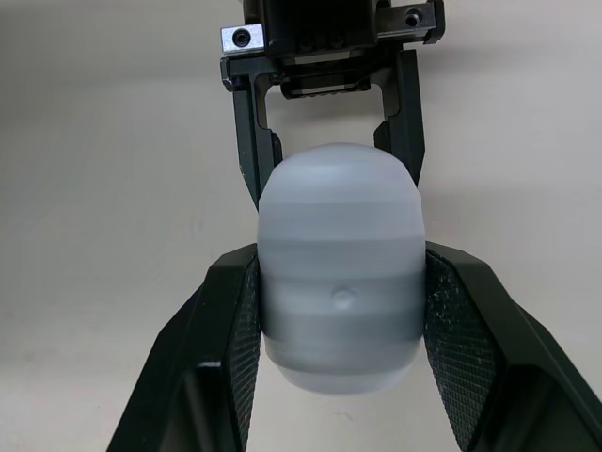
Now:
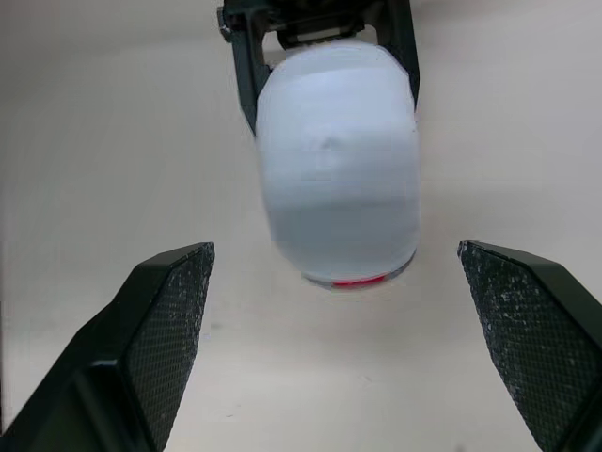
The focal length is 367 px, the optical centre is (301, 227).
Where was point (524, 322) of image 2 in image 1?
on the gripper
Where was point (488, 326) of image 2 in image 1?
on the gripper
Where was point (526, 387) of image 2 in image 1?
on the gripper
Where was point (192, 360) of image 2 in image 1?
on the gripper
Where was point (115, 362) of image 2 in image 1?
on the gripper
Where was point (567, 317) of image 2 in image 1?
on the gripper
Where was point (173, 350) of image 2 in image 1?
on the gripper
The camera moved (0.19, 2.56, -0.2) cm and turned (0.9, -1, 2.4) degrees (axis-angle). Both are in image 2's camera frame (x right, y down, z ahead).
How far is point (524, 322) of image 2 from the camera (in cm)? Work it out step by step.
Match in image 1: it moves with the camera, so can't triangulate
Depth: about 7.3 cm
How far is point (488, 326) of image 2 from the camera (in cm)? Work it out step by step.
Match in image 1: it moves with the camera, so can't triangulate
Depth: about 8.7 cm
